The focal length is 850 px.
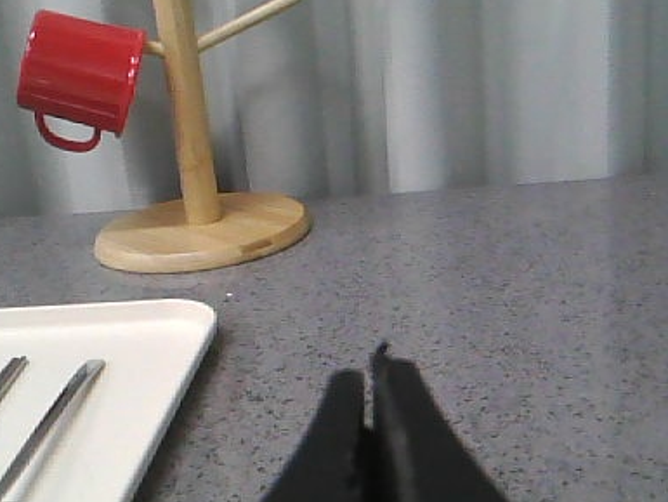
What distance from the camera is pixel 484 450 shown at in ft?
1.078

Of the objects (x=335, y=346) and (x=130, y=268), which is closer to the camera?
(x=335, y=346)

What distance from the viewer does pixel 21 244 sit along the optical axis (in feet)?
2.060

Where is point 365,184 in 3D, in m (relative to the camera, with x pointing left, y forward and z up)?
(-0.025, 0.692, 0.054)

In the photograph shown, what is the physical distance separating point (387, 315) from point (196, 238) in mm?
173

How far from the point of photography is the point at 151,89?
0.679 metres

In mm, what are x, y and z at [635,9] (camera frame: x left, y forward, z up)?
(-228, 632, 182)

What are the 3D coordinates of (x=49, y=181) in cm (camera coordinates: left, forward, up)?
(23.3, 70.7, 5.7)

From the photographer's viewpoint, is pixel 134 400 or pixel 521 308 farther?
pixel 521 308

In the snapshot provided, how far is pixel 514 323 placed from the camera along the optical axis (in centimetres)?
43.2

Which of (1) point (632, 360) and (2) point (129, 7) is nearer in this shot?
(1) point (632, 360)

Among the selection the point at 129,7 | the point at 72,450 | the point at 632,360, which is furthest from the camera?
the point at 129,7

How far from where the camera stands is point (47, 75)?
524 millimetres

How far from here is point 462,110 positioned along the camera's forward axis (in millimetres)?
664

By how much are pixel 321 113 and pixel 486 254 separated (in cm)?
21.4

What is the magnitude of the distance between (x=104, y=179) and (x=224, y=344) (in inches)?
12.24

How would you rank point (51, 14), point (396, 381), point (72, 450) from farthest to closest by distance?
point (51, 14) → point (72, 450) → point (396, 381)

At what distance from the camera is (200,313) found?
450mm

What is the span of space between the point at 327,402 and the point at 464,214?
0.517 metres

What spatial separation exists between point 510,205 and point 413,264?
13.4 centimetres

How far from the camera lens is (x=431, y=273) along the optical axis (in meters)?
0.506

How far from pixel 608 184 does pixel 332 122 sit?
8.70 inches

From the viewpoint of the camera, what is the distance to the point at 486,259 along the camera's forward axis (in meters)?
0.520
